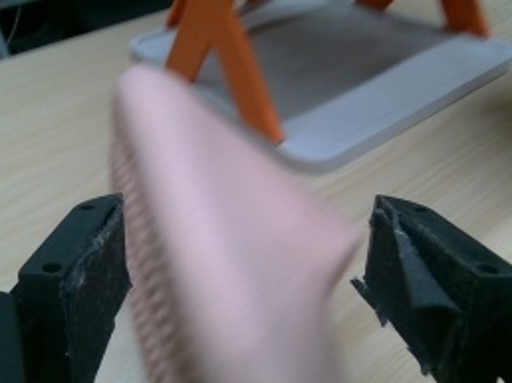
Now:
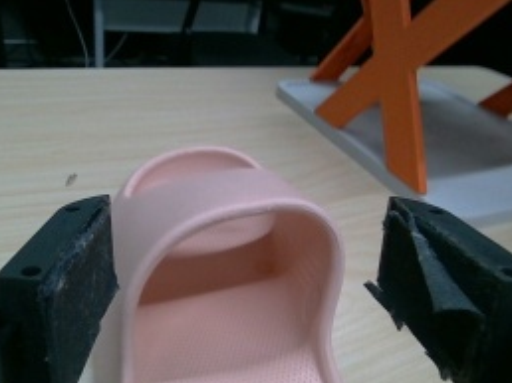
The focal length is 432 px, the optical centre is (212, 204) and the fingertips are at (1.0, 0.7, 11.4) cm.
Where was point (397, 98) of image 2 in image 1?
[226, 34]
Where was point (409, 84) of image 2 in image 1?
[231, 18]
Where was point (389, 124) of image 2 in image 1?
[228, 67]
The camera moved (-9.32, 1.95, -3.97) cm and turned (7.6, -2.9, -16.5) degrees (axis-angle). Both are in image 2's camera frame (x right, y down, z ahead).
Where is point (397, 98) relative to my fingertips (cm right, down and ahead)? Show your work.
Match in image 1: (226, 34)
Lens distortion: small
Without the rotation = (226, 34) rotated by (-7.6, 2.9, 16.5) degrees = (285, 109)
Shift in x = 285 - 397 = -112 px
Pixels from centre = 285 - 212 = 73 px
Depth = (focal length * move right - pixels from centre * move ahead) / shift = (432 * (-9.32) - 73 * (-3.97)) / (-112) = (-4026.24 - (-289.81)) / (-112) = -3736.43 / (-112) = 33.4 cm
Right of the camera = (x - centre x) * depth / focal length = (397 - 212) * 33.4 / 432 = 14.3 cm
Down from the camera = (y - centre y) * depth / focal length = (98 - 204) * 33.4 / 432 = -8.2 cm
From the fingertips = (right, down, depth) - fingertips = (14.3, -8.2, 33.4) - (1.0, 0.7, 11.4) = (13.3, -8.9, 22.0) cm
Would the fingertips close on that exact spot? no
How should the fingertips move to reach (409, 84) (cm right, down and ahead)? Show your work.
Match in image 1: (231, 18)
Lens distortion: small
Without the rotation = (231, 18) rotated by (-7.6, 2.9, 16.5) degrees = (294, 96)
Shift in x = 294 - 409 = -115 px
Pixels from centre = 294 - 212 = 82 px
Depth = (focal length * move right - pixels from centre * move ahead) / shift = (432 * (-9.32) - 82 * (-3.97)) / (-115) = (-4026.24 - (-325.54)) / (-115) = -3700.7 / (-115) = 32.2 cm
Right of the camera = (x - centre x) * depth / focal length = (409 - 212) * 32.2 / 432 = 14.7 cm
Down from the camera = (y - centre y) * depth / focal length = (84 - 204) * 32.2 / 432 = -8.9 cm
From the fingertips = (right, down, depth) - fingertips = (14.7, -8.9, 32.2) - (1.0, 0.7, 11.4) = (13.7, -9.6, 20.8) cm
Would the fingertips close on that exact spot? no
